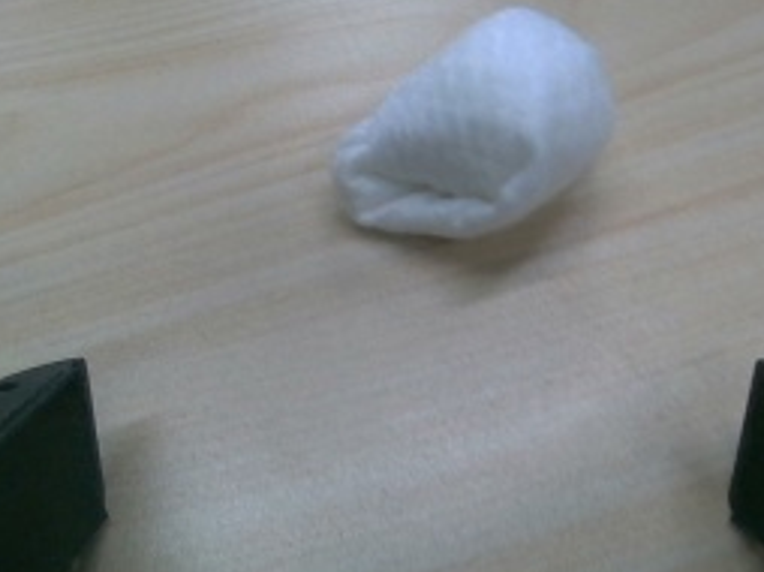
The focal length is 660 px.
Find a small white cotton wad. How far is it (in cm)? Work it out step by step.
Position in the image: (482, 136)
Endpoints: (368, 224), (594, 49)
Span in the image = sqrt((594 - 368)^2 + (224 - 49)^2) = 286 px
Real span ≈ 4.5 cm
Distance = focal length * real span / span in the image = 660 * 4.5 / 286 = 10.4 cm
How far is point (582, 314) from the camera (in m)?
0.11
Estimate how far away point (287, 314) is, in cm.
11.1
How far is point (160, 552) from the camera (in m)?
0.09
